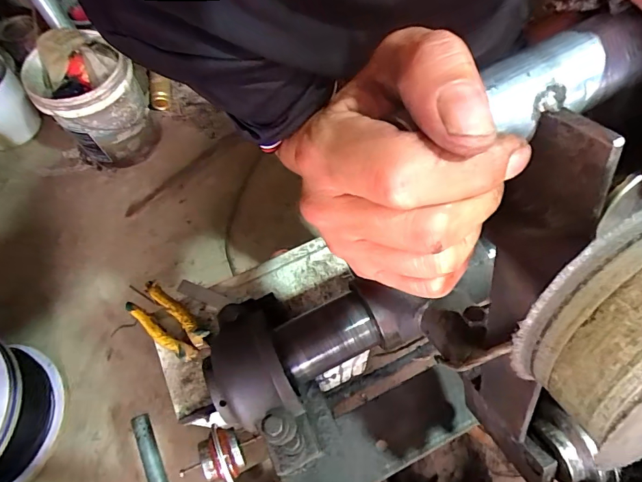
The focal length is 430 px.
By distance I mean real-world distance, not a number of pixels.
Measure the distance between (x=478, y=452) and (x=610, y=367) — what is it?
1.128m

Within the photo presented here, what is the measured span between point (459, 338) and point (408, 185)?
0.303 m

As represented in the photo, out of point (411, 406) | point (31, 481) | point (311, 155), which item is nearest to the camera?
point (311, 155)

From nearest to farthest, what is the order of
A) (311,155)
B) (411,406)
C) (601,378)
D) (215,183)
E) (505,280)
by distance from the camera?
(601,378) → (311,155) → (505,280) → (411,406) → (215,183)

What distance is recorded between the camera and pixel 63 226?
1.352 meters

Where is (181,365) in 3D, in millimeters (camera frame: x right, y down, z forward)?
(-190, 170, 578)

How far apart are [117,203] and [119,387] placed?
0.599 meters

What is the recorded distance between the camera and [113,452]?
1.110 metres

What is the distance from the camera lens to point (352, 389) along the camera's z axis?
3.155ft

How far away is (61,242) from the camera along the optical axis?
1320 mm

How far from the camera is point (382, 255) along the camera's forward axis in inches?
6.71

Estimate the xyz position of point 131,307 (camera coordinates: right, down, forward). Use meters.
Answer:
(-0.267, 0.093, 0.601)

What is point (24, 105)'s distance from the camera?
1.484 meters

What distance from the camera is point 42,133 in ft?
4.945

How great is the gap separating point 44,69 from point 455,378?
140.8 cm

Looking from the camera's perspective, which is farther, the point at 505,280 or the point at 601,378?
the point at 505,280

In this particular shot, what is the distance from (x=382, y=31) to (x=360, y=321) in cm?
27.1

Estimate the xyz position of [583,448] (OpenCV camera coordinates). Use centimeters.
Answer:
(17.8, 14.1, 28.9)

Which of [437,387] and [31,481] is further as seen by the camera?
[31,481]

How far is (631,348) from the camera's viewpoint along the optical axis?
0.374 ft

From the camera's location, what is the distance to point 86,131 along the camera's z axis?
127.4cm

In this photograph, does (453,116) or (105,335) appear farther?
(105,335)

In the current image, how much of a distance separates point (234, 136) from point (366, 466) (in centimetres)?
120.3
